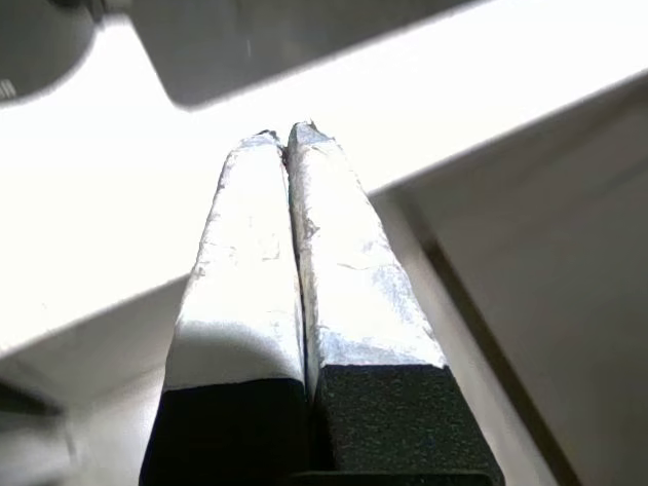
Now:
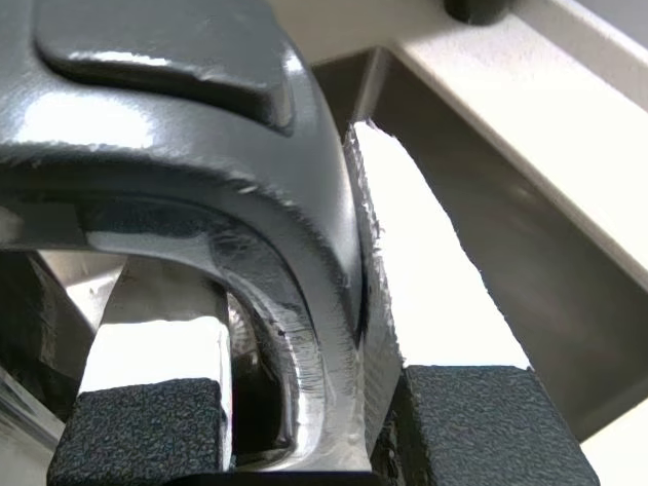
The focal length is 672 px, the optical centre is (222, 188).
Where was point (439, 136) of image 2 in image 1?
out of view
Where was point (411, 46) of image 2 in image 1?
out of view
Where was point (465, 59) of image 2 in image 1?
out of view
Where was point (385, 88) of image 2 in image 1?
out of view
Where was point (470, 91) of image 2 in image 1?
out of view
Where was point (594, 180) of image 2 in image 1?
out of view
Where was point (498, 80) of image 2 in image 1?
out of view
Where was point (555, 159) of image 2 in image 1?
out of view
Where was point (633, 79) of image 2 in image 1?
out of view
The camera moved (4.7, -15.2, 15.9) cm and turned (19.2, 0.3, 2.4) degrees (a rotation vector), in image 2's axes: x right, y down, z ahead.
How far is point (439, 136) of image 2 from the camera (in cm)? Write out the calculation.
In image 1: out of view, so can't triangulate
Estimated depth ≈ 64.0 cm
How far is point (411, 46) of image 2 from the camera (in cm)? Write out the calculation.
In image 1: out of view, so can't triangulate
Estimated depth ≈ 69.6 cm
